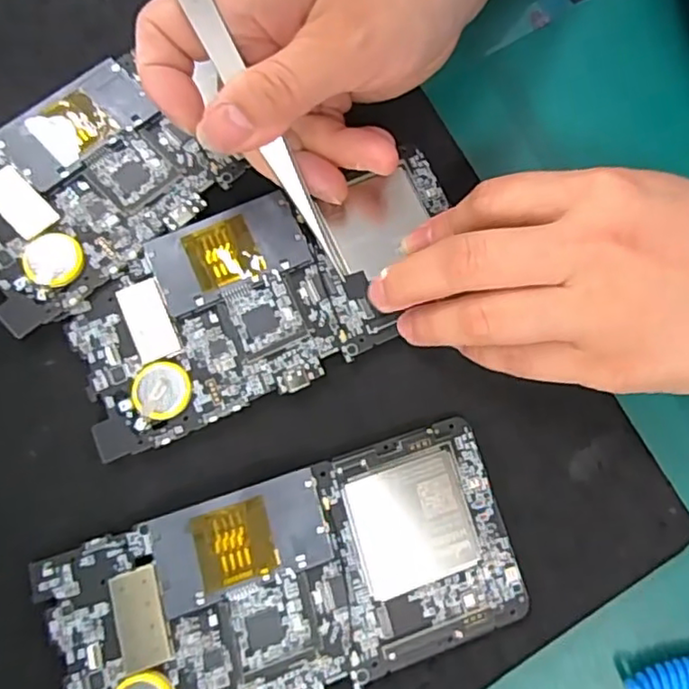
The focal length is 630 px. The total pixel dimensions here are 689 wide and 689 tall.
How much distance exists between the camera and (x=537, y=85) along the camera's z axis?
0.871 feet

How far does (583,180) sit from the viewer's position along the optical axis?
0.195m

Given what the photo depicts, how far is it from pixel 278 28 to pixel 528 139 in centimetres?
12.1

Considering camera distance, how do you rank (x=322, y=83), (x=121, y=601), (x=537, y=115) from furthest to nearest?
1. (x=537, y=115)
2. (x=121, y=601)
3. (x=322, y=83)

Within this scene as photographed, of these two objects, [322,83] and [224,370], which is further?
[224,370]

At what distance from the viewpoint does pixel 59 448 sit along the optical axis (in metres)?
0.246

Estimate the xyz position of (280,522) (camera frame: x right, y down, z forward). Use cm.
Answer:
(-2.0, 6.0, 23.4)

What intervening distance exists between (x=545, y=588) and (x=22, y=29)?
0.309 metres

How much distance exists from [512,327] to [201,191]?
0.137 m

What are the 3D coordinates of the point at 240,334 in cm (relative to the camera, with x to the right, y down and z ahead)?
(-3.8, -0.6, 24.7)

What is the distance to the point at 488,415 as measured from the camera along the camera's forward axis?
9.64 inches

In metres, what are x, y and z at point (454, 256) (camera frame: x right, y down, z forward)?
(0.036, -0.029, 0.196)

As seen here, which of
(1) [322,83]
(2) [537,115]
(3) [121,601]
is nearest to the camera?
(1) [322,83]

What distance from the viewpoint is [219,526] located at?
23.4 centimetres

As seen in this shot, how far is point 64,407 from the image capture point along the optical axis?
9.75 inches

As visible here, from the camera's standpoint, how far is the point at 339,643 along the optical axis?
0.230 m

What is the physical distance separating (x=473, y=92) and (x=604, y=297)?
0.132 m

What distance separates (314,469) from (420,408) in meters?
0.046

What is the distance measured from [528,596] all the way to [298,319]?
0.131m

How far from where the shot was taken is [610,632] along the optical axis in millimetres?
250

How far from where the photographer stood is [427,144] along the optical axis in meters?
0.259

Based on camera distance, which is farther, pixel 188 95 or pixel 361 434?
pixel 361 434
